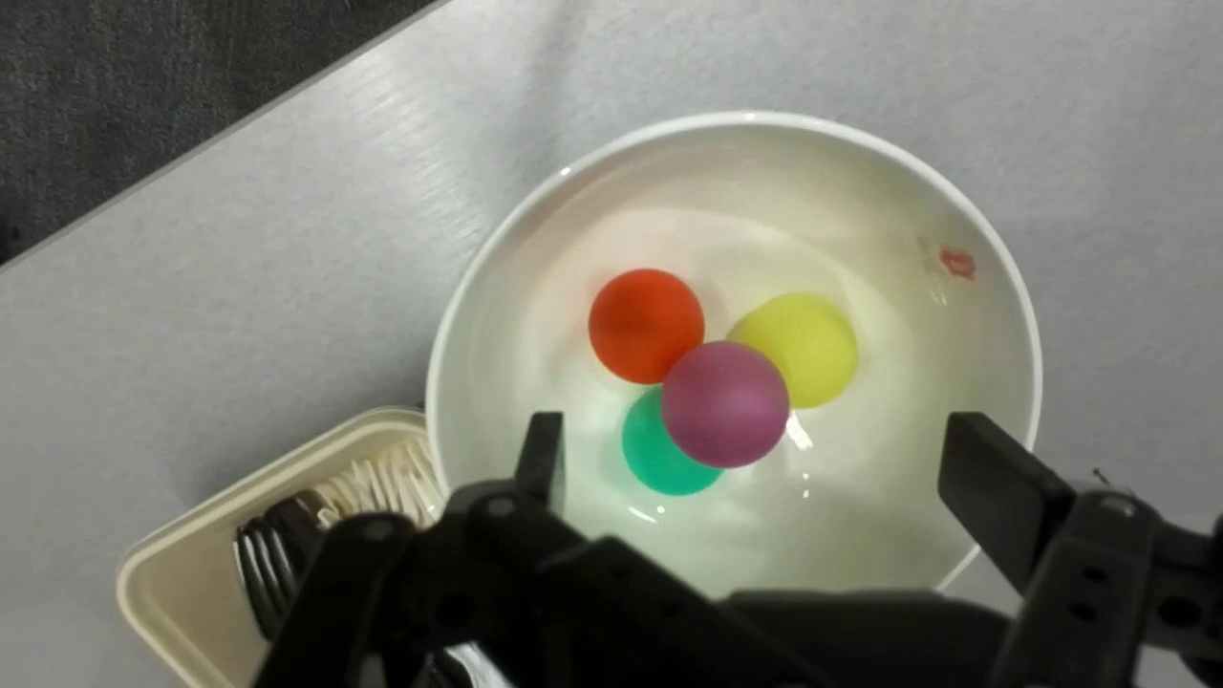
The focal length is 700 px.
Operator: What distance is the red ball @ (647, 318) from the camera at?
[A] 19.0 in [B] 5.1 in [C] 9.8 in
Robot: [C]
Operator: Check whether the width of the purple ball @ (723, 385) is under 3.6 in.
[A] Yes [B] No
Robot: [A]
